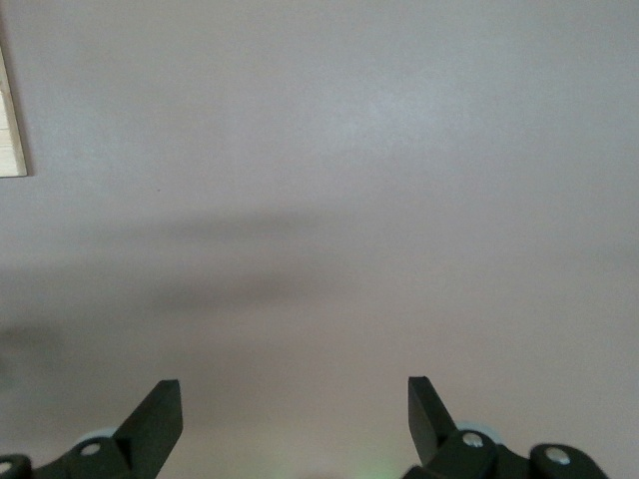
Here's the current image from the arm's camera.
Can you tell how far the spot at pixel (48, 339) is from the camera?
a: 60.7 centimetres
b: 88.7 centimetres
c: 129.7 centimetres
d: 41.6 centimetres
Answer:
a
what is distance of the spot at pixel (301, 154) to the camera
a: 27.7 centimetres
b: 14.1 centimetres
c: 54.4 centimetres
Answer:
c
Guess how far the spot at pixel (401, 70) is from the lens.
a: 25.1 centimetres
b: 107.3 centimetres
c: 221.8 centimetres
d: 51.9 centimetres
Answer:
d
How far is the spot at pixel (401, 70) from the spot at pixel (536, 247)?
a: 21.2 centimetres
b: 32.4 centimetres
c: 49.4 centimetres
Answer:
b
What's the range from the camera to the spot at pixel (614, 377)?
a: 61.4 centimetres
b: 35.9 centimetres
c: 21.0 centimetres
Answer:
a
Estimate depth: the spot at pixel (282, 54).
a: 87.5 centimetres
b: 51.6 centimetres
Answer:
b
